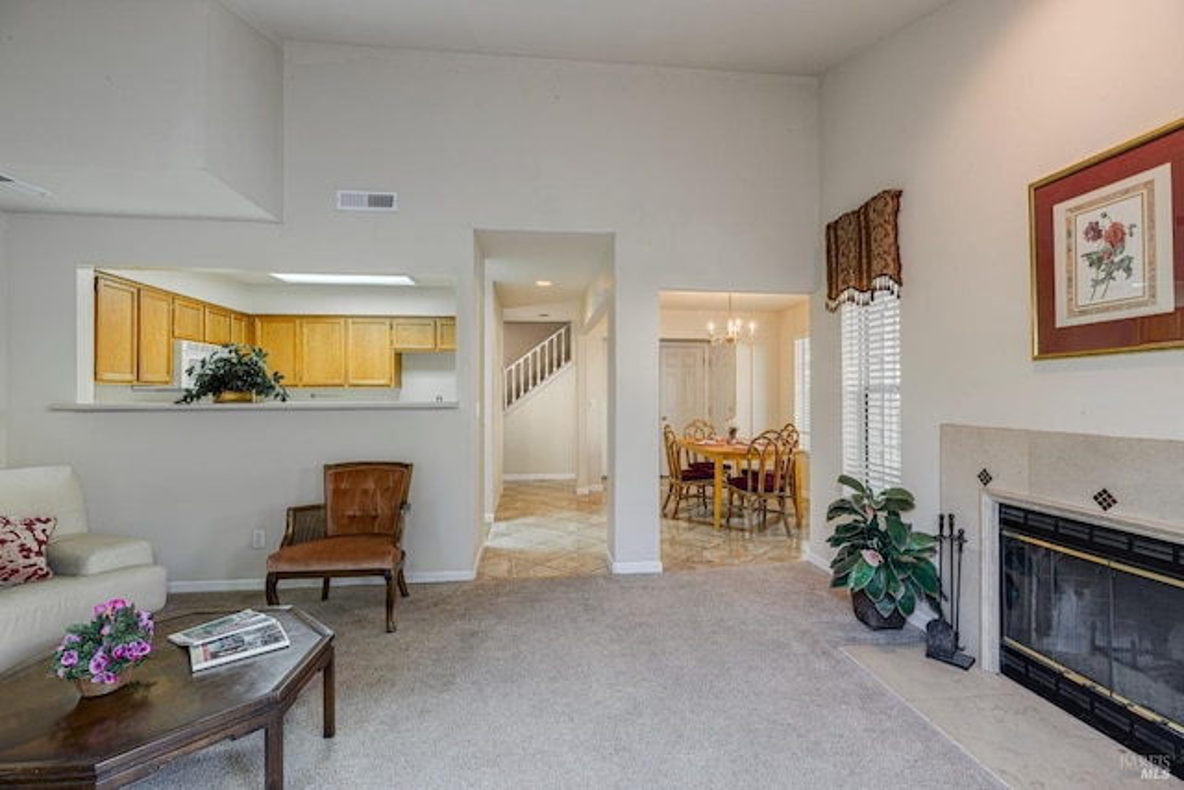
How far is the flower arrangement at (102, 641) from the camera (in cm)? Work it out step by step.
Edge pixels: (59, 678), (148, 612)
Actual size ≈ 34.2 cm
Size in pixels = √((148 - 59)² + (678 - 612)²) = 111 px
Focal length ≈ 550 px
Depth = focal length × actual size / size in pixels = 550 × 34.2 / 111 = 169.5 cm
